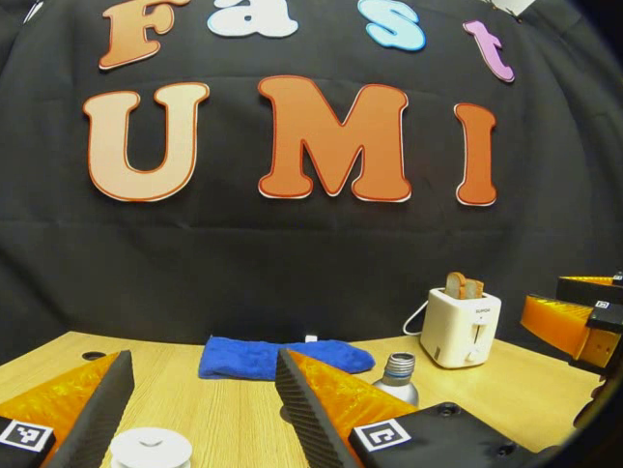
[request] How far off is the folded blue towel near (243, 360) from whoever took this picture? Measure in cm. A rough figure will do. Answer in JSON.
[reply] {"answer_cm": 57}
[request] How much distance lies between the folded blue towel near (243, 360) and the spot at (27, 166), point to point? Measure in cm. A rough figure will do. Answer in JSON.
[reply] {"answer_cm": 73}
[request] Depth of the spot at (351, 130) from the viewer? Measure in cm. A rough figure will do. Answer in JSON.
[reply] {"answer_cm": 67}
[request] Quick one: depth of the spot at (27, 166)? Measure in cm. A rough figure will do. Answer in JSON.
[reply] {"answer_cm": 49}
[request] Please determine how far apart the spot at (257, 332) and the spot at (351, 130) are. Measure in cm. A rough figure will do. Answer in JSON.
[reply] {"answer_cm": 58}
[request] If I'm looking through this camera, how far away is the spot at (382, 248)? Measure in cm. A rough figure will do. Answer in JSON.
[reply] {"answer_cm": 74}
